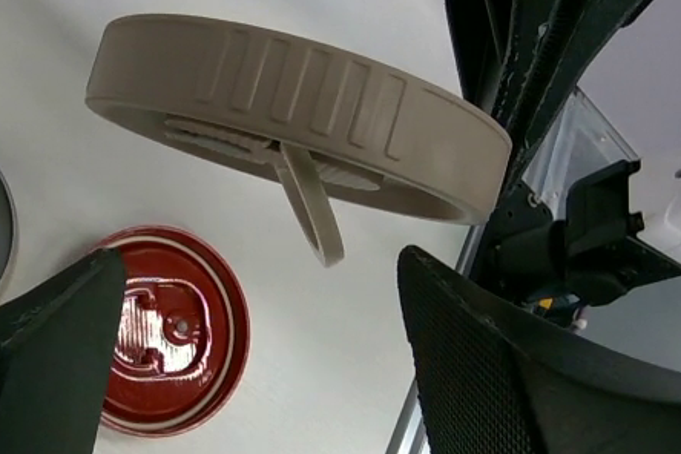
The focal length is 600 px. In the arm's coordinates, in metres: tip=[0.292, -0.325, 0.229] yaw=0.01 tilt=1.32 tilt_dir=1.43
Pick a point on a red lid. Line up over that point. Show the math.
Red lid: at (184, 333)
Spot straight below the gripper: (53, 357)
Offset right in the image ≈ 0.073 m
Offset up in the image ≈ 0.019 m
Image right, in the arm's axes = (cos(yaw), sin(yaw)) = (cos(0.01), sin(0.01)) = (1.000, 0.010)
Image up, in the arm's axes = (-sin(yaw), cos(yaw)) = (-0.010, 1.000)
Move = offset right × image right + offset up × image up = 0.073 × (1.000, 0.010) + 0.019 × (-0.010, 1.000) = (0.073, 0.020) m
Target = tip + move = (0.292, -0.325) + (0.073, 0.020) = (0.365, -0.305) m
Length of the move = √(0.073² + 0.020²) = 0.076 m
Lined up to begin with (within 0.02 m)? 0.076 ≥ 0.02, so no
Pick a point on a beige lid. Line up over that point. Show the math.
Beige lid: at (310, 115)
Spot straight below the gripper: (53, 357)
Offset right in the image ≈ -0.012 m, ignoring height (the point only appears right of the landing spot because of the viewpoint)
Offset up in the image ≈ 0.018 m
Image right, in the arm's axes = (cos(yaw), sin(yaw)) = (cos(0.01), sin(0.01)) = (1.000, 0.010)
Image up, in the arm's axes = (-sin(yaw), cos(yaw)) = (-0.010, 1.000)
Move = offset right × image right + offset up × image up = -0.012 × (1.000, 0.010) + 0.018 × (-0.010, 1.000) = (-0.012, 0.018) m
Target = tip + move = (0.292, -0.325) + (-0.012, 0.018) = (0.280, -0.307) m
Length of the move = √((-0.012)² + 0.018²) = 0.022 m
Lined up to begin with (within 0.02 m)? 0.022 ≥ 0.02, so no
